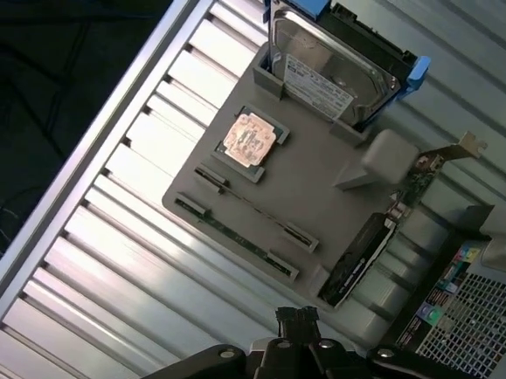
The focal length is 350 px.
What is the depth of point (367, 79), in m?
0.228
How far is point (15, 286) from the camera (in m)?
0.366
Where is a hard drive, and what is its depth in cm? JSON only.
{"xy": [335, 65], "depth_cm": 23.7}
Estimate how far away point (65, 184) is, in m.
0.365
